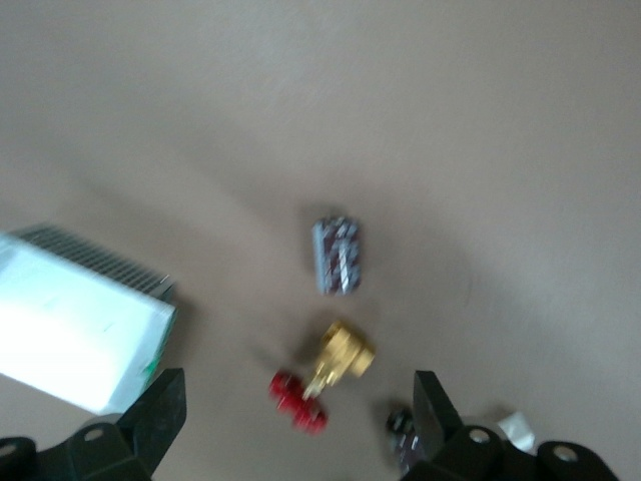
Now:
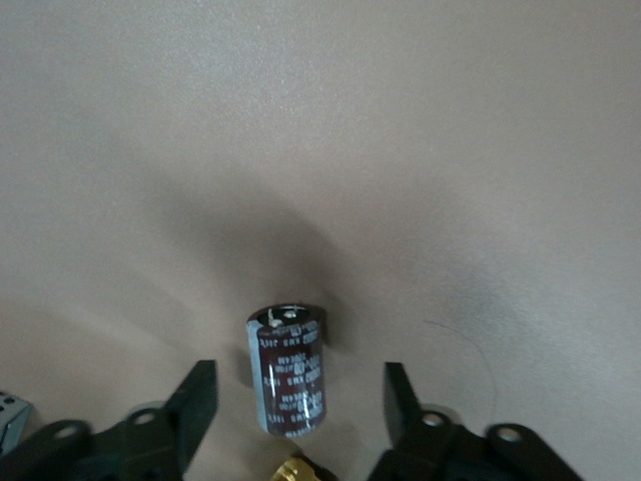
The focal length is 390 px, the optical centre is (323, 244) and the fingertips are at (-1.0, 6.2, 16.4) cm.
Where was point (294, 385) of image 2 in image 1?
[340, 260]
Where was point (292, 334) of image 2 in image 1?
[341, 228]
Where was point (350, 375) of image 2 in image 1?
[374, 265]
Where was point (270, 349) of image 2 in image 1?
[327, 239]
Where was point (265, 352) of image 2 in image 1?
[325, 241]
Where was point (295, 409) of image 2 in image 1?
[340, 277]
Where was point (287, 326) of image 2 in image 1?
[338, 223]
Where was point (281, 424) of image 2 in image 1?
[332, 288]
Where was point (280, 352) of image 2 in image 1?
[333, 241]
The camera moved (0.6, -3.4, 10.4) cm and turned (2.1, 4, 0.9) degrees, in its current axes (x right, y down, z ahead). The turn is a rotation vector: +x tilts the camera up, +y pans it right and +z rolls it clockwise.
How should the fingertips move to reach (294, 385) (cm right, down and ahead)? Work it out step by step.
Match in image 1: (340, 260)
Lens distortion: small
Corrected for the turn = (340, 260) rotated by (-2.1, -4, -0.9) degrees = (313, 274)
Disparity in y = 274 - 385 = -111 px
Pixels from centre = 274 - 244 = 30 px
Depth = (focal length * move down - pixels from centre * move ahead) / disparity = (390 * (-3.4) - 30 * 10.4) / (-111) = (-1326 - 312) / (-111) = -1638 / (-111) = 14.8 cm
Right of the camera = (x - centre x) * depth / focal length = (294 - 323) * 14.8 / 390 = -1.1 cm
Down from the camera = (y - centre y) * depth / focal length = (385 - 244) * 14.8 / 390 = 5.4 cm
From the fingertips = (right, down, depth) - fingertips = (-1.1, 5.4, 14.8) - (-1.0, 6.2, 16.4) = (-0.1, -0.8, -1.6) cm
Between the fingers? maybe
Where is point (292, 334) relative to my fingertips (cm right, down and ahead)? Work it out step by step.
Match in image 1: (341, 228)
Lens distortion: small
Corrected for the turn = (341, 228) rotated by (-2.1, -4, -0.9) degrees = (314, 242)
Disparity in y = 242 - 334 = -92 px
Pixels from centre = 242 - 244 = -2 px
Depth = (focal length * move down - pixels from centre * move ahead) / disparity = (390 * (-3.4) - (-2) * 10.4) / (-92) = (-1326 - (-20.8)) / (-92) = -1305.2 / (-92) = 14.2 cm
Right of the camera = (x - centre x) * depth / focal length = (292 - 323) * 14.2 / 390 = -1.1 cm
Down from the camera = (y - centre y) * depth / focal length = (334 - 244) * 14.2 / 390 = 3.3 cm
From the fingertips = (right, down, depth) - fingertips = (-1.1, 3.3, 14.2) - (-1.0, 6.2, 16.4) = (-0.1, -2.9, -2.2) cm
Between the fingers? no
